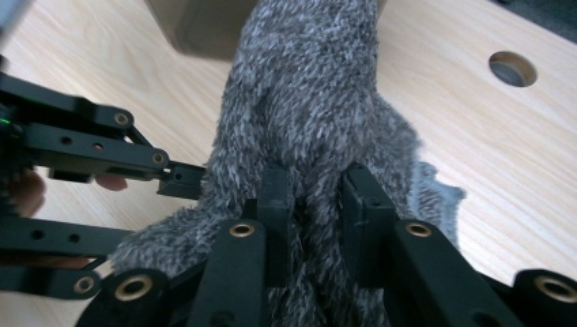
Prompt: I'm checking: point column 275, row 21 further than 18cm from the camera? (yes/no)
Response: No.

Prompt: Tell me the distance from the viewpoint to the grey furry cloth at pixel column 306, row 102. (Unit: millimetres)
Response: 86mm.

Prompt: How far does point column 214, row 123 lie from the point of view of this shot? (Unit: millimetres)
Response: 269mm.

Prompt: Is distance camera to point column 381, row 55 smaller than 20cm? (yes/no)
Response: No.

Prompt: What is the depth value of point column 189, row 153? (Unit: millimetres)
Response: 255mm.

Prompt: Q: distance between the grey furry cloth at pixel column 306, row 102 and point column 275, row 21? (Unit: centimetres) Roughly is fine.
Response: 3cm.

